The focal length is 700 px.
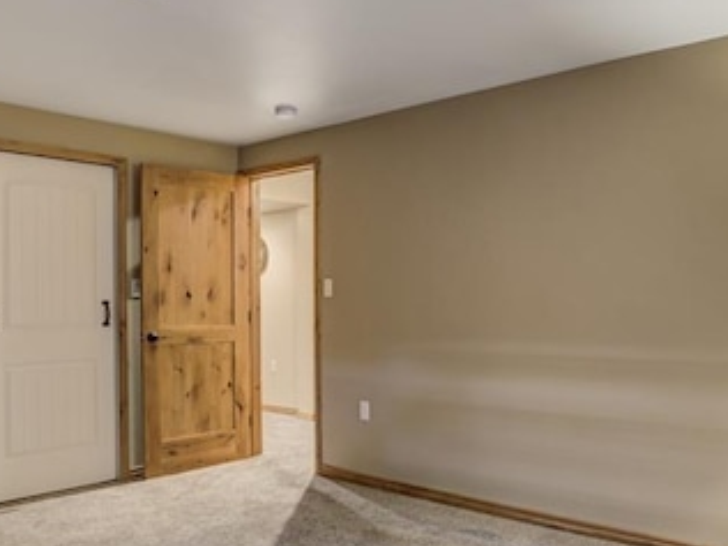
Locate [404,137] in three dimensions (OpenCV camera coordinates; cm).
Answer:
(26, -81, 424)

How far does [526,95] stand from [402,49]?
0.77 m

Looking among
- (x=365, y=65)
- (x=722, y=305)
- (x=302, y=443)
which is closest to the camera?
(x=722, y=305)

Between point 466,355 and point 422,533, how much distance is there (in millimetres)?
975

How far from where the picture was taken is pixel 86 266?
15.4 ft

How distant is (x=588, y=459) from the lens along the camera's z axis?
3.26 meters

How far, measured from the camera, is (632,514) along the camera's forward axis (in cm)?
308

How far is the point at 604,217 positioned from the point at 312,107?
6.16ft

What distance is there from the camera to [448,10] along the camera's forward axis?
108 inches

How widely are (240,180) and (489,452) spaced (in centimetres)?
278

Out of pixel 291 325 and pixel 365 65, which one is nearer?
pixel 365 65

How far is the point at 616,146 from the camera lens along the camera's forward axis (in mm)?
3206

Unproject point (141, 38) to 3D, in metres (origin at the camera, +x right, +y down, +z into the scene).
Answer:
(-0.91, -0.99, 3.21)

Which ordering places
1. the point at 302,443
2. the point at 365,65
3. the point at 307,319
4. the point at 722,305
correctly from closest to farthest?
the point at 722,305 → the point at 365,65 → the point at 302,443 → the point at 307,319

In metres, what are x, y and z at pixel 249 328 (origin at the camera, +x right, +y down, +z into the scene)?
(-0.79, 0.41, 5.31)

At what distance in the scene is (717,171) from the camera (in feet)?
9.37

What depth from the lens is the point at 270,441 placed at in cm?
588

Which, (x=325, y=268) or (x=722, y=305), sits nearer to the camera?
(x=722, y=305)

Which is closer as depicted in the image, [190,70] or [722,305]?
[722,305]

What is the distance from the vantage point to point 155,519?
3841 millimetres

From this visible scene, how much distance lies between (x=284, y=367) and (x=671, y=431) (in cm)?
502

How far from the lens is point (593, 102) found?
10.8 ft

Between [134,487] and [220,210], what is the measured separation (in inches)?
74.9
